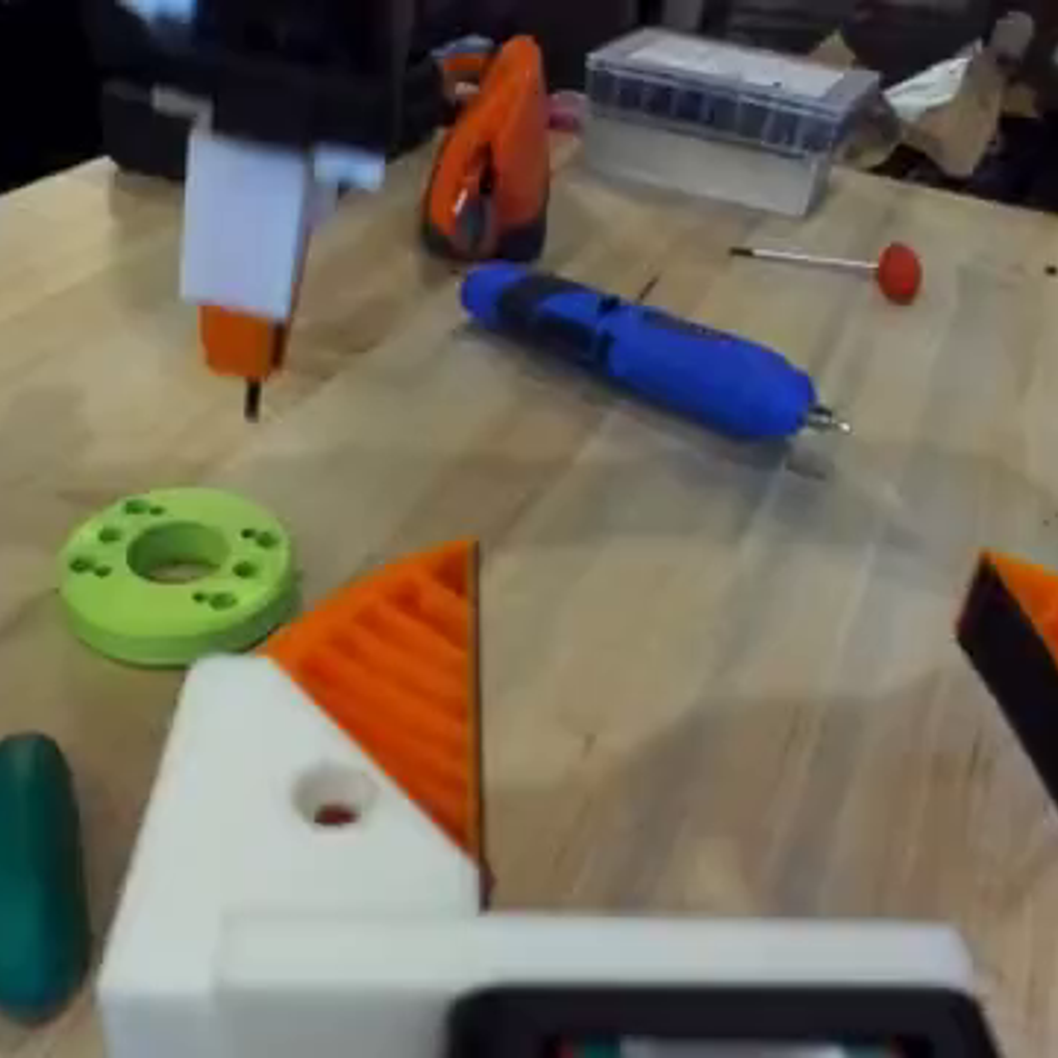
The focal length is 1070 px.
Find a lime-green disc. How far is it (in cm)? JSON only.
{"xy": [174, 559], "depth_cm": 43.2}
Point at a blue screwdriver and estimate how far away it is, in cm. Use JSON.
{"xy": [677, 362], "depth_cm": 53.7}
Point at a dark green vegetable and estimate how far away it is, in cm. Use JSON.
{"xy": [19, 891], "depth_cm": 28.3}
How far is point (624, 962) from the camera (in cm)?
10.0
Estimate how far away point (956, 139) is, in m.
1.483
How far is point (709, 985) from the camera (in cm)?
9.9
